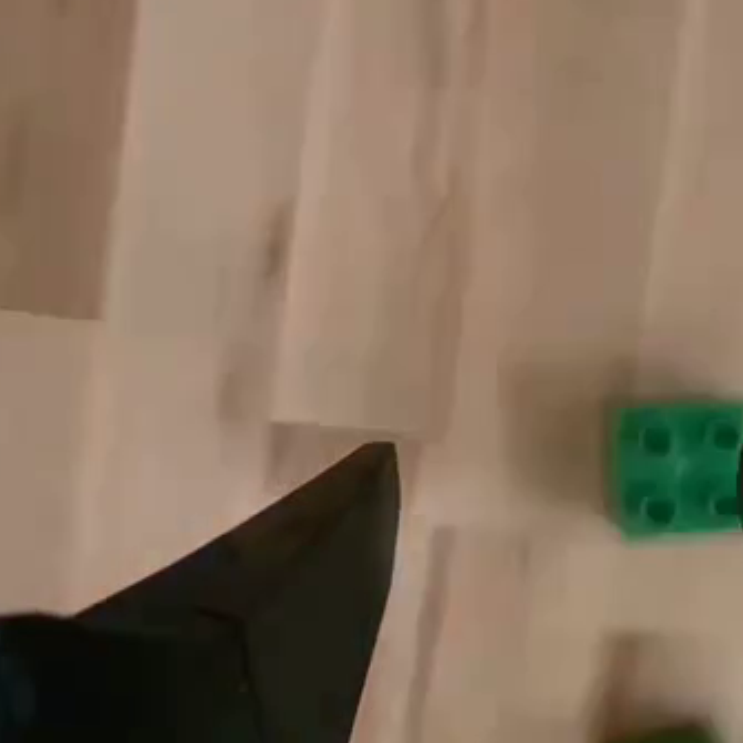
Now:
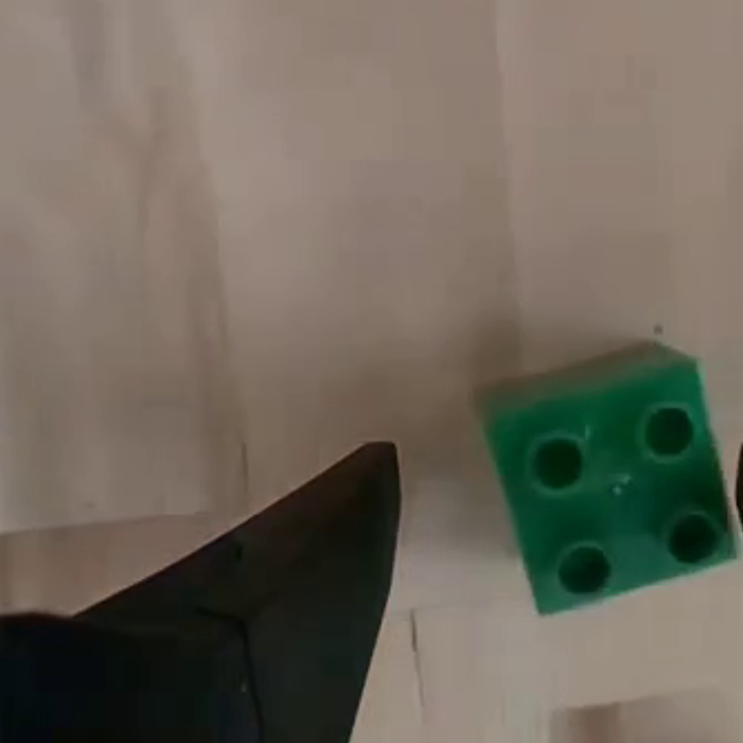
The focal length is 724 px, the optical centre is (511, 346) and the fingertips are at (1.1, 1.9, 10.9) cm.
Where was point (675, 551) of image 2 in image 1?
[717, 508]
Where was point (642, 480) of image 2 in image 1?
[704, 464]
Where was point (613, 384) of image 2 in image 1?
[696, 402]
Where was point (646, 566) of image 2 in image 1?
[697, 516]
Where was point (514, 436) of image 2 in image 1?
[622, 429]
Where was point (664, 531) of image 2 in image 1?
[712, 497]
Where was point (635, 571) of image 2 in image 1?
[690, 518]
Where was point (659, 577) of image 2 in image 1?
[705, 525]
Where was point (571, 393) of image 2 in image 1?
[670, 403]
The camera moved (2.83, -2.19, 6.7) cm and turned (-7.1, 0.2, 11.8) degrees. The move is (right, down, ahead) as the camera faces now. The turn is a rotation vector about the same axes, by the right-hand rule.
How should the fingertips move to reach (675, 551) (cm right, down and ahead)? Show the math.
Same point in image 1: (717, 508)
Lens distortion: small
Without the rotation = (717, 508) rotated by (7.1, -0.2, -11.8) degrees = (730, 372)
Parallax in y = 372 - 551 = -179 px
Pixels from centre = 372 - 346 = 26 px
Depth = (focal length * move down - pixels from centre * move ahead) / parallax = (724 * (-2.19) - 26 * 6.7) / (-179) = (-1585.56 - 174.2) / (-179) = -1759.76 / (-179) = 9.8 cm
Right of the camera = (x - centre x) * depth / focal length = (675 - 511) * 9.8 / 724 = 2.2 cm
Down from the camera = (y - centre y) * depth / focal length = (551 - 346) * 9.8 / 724 = 2.8 cm
Offset = (right, down, depth) - fingertips = (2.2, 2.8, 9.8) - (1.1, 1.9, 10.9) = (1.1, 0.9, -1.1) cm
Would the fingertips close on that exact spot? yes
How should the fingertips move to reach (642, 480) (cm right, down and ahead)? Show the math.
Same point in image 1: (704, 464)
Lens distortion: small
Without the rotation = (704, 464) rotated by (7.1, -0.2, -11.8) degrees = (710, 333)
Parallax in y = 333 - 480 = -147 px
Pixels from centre = 333 - 346 = -13 px
Depth = (focal length * move down - pixels from centre * move ahead) / parallax = (724 * (-2.19) - (-13) * 6.7) / (-147) = (-1585.56 - (-87.1)) / (-147) = -1498.46 / (-147) = 10.2 cm
Right of the camera = (x - centre x) * depth / focal length = (642 - 511) * 10.2 / 724 = 1.8 cm
Down from the camera = (y - centre y) * depth / focal length = (480 - 346) * 10.2 / 724 = 1.9 cm
Offset = (right, down, depth) - fingertips = (1.8, 1.9, 10.2) - (1.1, 1.9, 10.9) = (0.7, 0.0, -0.7) cm
Would the fingertips close on that exact spot? yes
